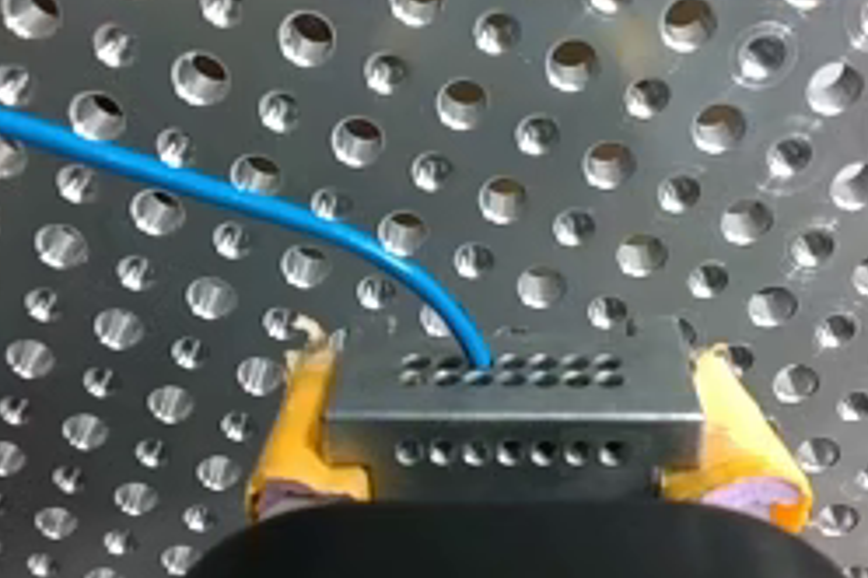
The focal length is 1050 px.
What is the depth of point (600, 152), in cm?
19.1
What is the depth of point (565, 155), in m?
0.187
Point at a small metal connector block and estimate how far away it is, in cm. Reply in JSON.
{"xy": [558, 425], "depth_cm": 11.1}
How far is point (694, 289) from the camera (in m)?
0.202
